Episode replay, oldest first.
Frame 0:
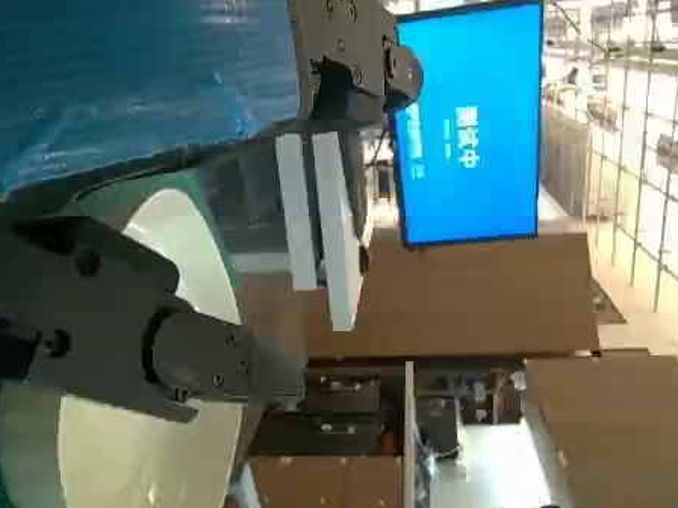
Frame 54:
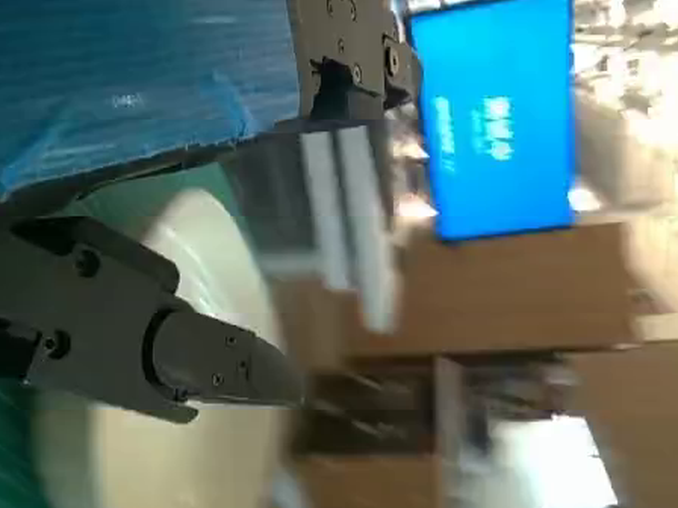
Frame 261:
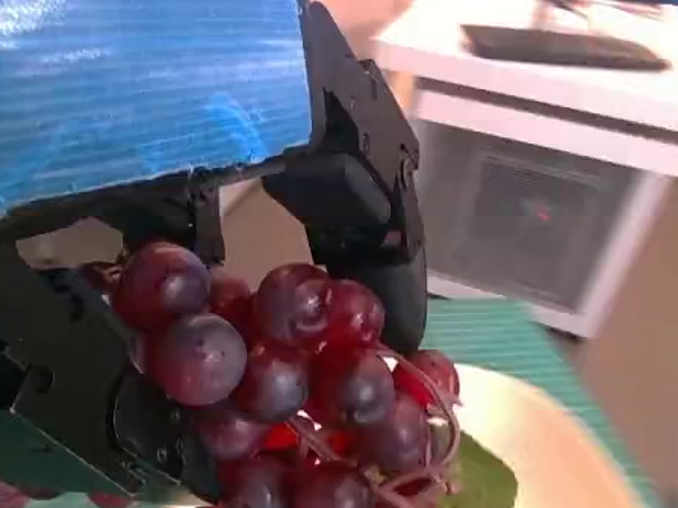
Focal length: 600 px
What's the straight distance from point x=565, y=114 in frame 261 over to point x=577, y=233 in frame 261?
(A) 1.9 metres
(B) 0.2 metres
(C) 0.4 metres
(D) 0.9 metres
C
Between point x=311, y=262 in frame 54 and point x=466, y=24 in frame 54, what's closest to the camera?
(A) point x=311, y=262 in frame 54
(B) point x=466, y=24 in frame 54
B
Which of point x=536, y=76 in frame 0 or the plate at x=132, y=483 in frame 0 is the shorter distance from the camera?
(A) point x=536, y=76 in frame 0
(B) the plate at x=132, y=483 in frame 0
B
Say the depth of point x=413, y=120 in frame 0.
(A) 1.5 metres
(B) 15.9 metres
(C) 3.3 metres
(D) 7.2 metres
A
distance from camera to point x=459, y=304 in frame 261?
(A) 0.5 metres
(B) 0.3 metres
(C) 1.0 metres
A
